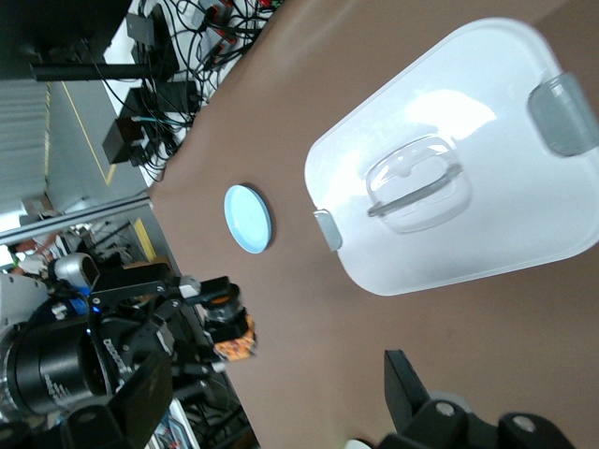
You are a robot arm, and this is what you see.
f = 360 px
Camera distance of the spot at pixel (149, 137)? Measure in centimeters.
116.5 cm
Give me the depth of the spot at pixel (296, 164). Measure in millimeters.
767 mm
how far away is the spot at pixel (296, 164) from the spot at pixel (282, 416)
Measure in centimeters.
86.5 cm
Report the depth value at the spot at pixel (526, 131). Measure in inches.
12.5 in
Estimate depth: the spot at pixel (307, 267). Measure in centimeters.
84.6 cm
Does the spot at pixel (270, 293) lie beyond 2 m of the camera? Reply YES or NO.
NO
